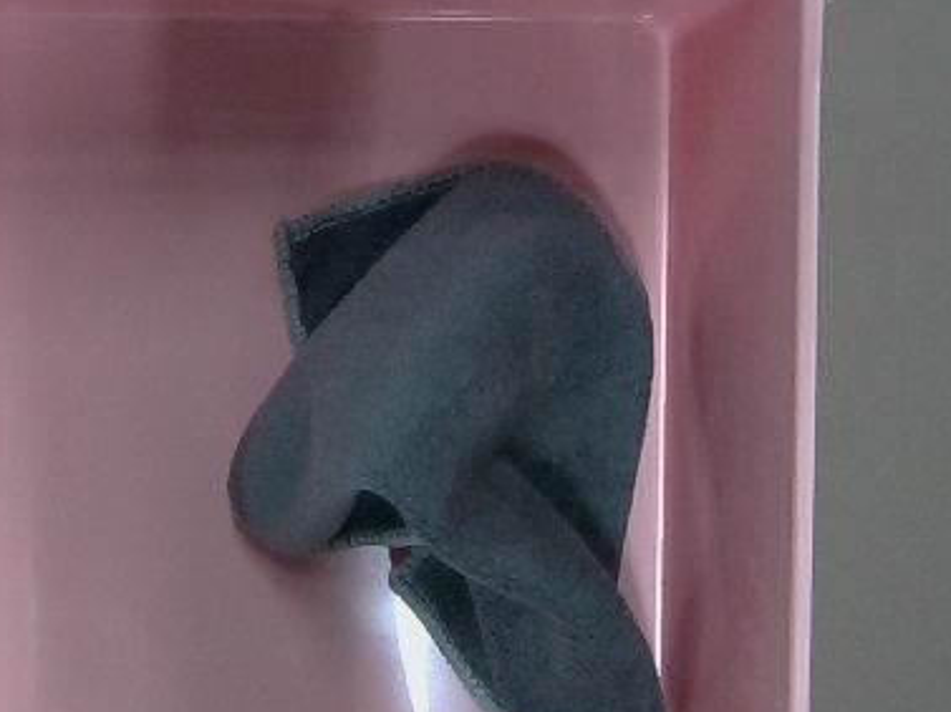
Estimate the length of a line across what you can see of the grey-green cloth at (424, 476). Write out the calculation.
Actual span ≈ 11.6 cm
Edge pixels: (230, 483), (633, 470)
Span in the image = √((633 − 230)² + (483 − 470)²) = 403 px
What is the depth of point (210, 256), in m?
0.351
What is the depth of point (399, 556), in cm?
35.1
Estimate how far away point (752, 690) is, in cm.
27.8
